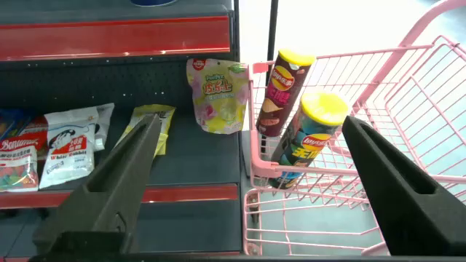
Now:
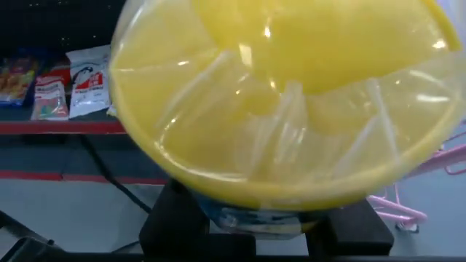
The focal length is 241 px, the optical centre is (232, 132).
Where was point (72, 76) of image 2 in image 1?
[49, 140]
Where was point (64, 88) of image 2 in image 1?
[37, 153]
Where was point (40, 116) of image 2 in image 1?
[1, 188]
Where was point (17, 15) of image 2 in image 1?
out of view
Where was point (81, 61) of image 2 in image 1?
[61, 123]
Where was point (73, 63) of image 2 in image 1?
[51, 126]
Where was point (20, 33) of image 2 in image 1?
out of view
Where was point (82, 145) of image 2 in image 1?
[40, 218]
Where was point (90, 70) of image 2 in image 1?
[72, 133]
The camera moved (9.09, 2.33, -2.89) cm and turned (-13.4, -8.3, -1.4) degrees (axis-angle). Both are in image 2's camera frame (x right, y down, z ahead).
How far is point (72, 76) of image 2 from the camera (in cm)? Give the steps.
In image 1: (49, 140)
Lens distortion: small
With the camera's turn undone = (49, 140) rotated by (13.4, 8.3, 1.4) degrees = (96, 81)
Shift in x = 96 - 72 = 24 px
Pixels from centre = 96 - 232 = -136 px
Depth = (focal length * move right - pixels from centre * move ahead) / shift = (241 * 9.09 - (-136) * (-2.89)) / 24 = (2190.69 - 393.04) / 24 = 1797.65 / 24 = 74.9 cm
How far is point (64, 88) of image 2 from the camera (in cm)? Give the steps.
In image 1: (37, 153)
Lens distortion: small
With the camera's turn undone = (37, 153) rotated by (13.4, 8.3, 1.4) degrees = (88, 93)
Shift in x = 88 - 64 = 24 px
Pixels from centre = 88 - 232 = -144 px
Depth = (focal length * move right - pixels from centre * move ahead) / shift = (241 * 9.09 - (-144) * (-2.89)) / 24 = (2190.69 - 416.16) / 24 = 1774.53 / 24 = 73.9 cm
